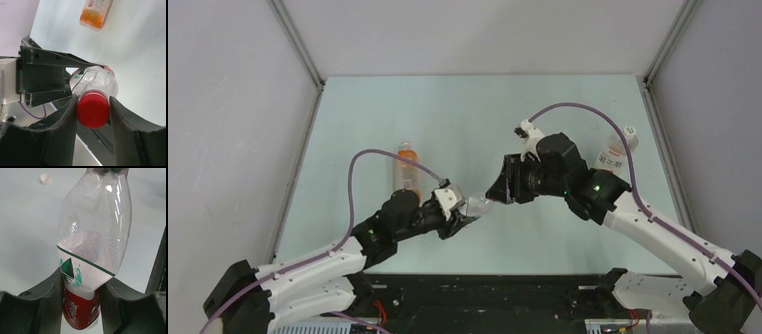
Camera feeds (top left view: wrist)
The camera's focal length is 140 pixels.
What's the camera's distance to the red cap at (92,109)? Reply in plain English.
Seen from the camera, the red cap at (92,109) lies at a depth of 4.8 in.
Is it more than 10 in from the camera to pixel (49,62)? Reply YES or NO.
NO
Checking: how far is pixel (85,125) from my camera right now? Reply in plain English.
The distance between the lens and pixel (85,125) is 4.9 in.
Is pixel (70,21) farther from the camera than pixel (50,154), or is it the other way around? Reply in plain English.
Of pixel (70,21) and pixel (50,154), the more distant from the viewpoint is pixel (70,21).
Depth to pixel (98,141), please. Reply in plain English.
By my estimate, pixel (98,141) is 16.0 in from the camera.
